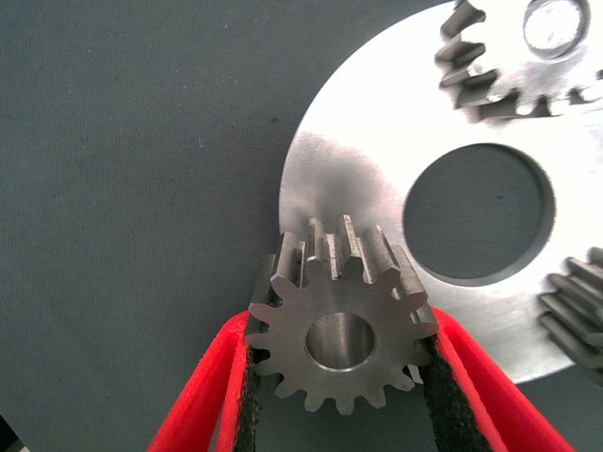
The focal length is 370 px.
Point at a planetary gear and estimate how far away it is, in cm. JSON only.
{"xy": [359, 286], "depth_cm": 7.5}
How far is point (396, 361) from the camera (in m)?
0.081
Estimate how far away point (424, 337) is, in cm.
8.3
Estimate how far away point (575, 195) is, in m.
0.119
